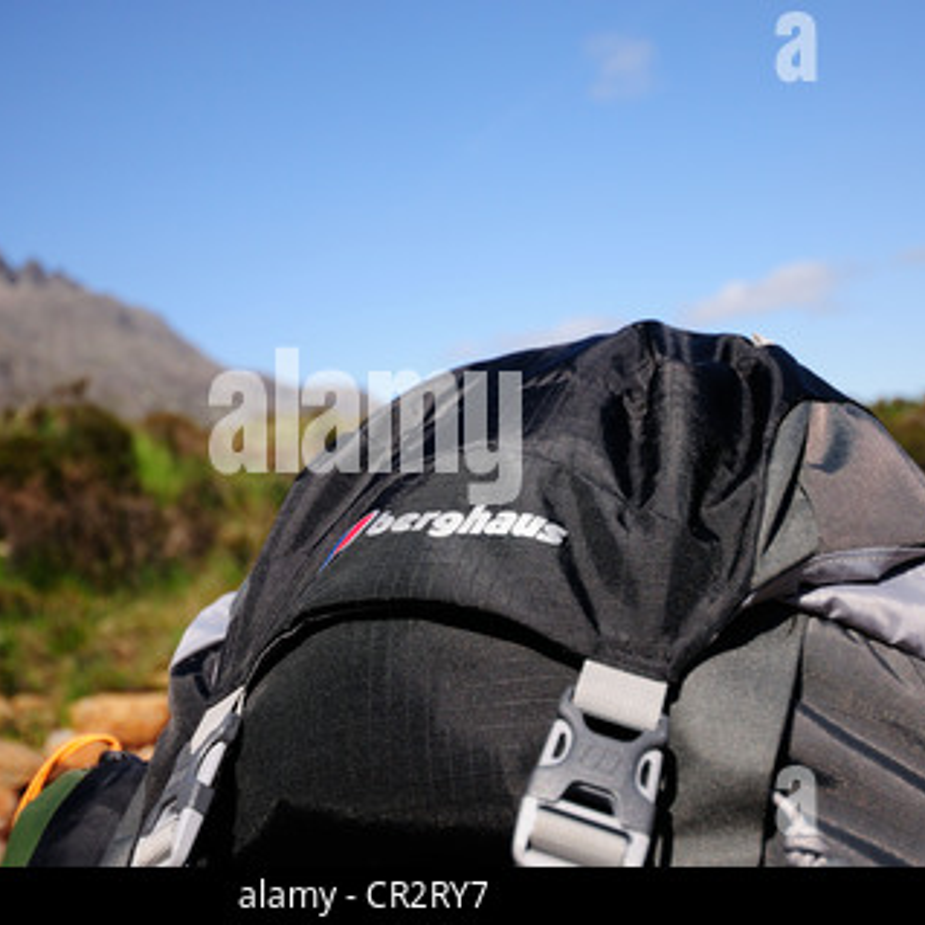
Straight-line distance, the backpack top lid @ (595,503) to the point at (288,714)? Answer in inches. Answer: ~5.9 inches
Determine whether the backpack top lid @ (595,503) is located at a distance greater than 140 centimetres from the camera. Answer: No
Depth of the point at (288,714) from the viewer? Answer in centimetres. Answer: ~59.3 centimetres
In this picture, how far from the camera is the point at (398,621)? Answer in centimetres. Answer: ~58.2 centimetres
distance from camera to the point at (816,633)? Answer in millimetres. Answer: ~574 millimetres
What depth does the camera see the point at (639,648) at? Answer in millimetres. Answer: ~538 millimetres
